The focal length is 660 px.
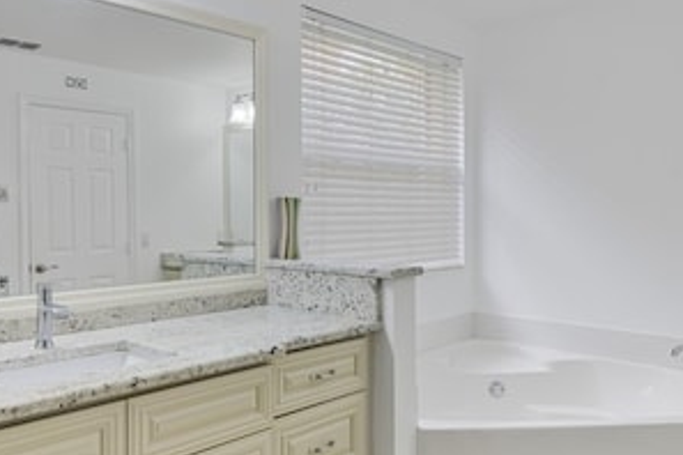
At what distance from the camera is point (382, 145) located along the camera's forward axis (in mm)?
3305

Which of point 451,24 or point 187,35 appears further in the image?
point 451,24

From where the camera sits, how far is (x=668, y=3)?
3085 mm

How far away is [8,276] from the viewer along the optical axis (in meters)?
1.93

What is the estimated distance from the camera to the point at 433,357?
3.33 metres

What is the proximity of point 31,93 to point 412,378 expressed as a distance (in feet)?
5.00

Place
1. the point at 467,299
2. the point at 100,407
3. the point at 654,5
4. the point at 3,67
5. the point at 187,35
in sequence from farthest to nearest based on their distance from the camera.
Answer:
1. the point at 467,299
2. the point at 654,5
3. the point at 187,35
4. the point at 3,67
5. the point at 100,407

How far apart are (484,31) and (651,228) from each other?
144 centimetres

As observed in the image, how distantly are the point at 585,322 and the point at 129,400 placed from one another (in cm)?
254

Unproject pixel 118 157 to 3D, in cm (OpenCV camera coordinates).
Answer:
(-73, -23, 219)

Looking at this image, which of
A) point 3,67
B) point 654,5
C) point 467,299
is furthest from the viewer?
point 467,299

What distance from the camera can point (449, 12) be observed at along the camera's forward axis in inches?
137

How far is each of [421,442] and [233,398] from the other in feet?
2.81

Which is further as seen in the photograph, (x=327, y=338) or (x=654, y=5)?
(x=654, y=5)

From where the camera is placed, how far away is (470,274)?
3.76 metres

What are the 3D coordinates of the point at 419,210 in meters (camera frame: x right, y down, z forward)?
(0.42, -0.09, 3.51)

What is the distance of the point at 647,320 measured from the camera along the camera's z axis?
3.16 metres

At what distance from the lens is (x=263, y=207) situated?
8.41ft

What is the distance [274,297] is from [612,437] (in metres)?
1.32

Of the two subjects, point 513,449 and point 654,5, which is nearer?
point 513,449

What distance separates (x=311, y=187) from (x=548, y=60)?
1.54m

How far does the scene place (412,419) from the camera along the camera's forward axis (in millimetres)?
2280

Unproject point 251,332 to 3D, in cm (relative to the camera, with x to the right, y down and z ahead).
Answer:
(-27, 32, 201)
